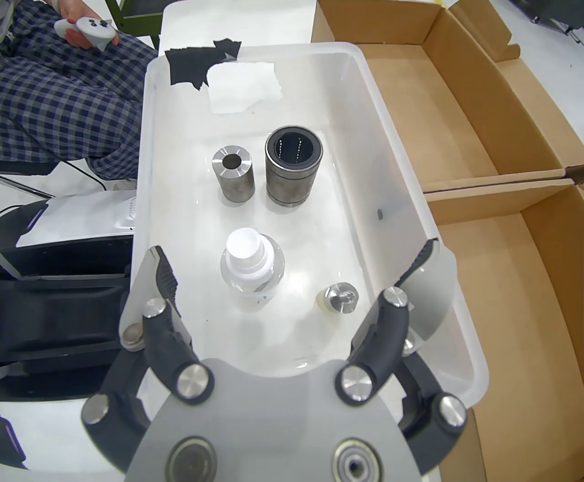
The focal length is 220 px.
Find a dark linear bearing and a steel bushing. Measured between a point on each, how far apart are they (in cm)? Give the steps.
Dark linear bearing: at (295, 167), depth: about 18.4 cm
Steel bushing: at (232, 174), depth: about 20.3 cm
Difference across the image: about 5.7 cm
Depth difference = 20.3 - 18.4 = 1.9 cm
Total distance = sqrt(difference across the image^2 + depth difference^2) = sqrt(5.7^2 + 1.9^2) = 6.0 cm
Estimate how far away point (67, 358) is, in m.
0.414
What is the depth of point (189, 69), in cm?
19.4
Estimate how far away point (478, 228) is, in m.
0.247
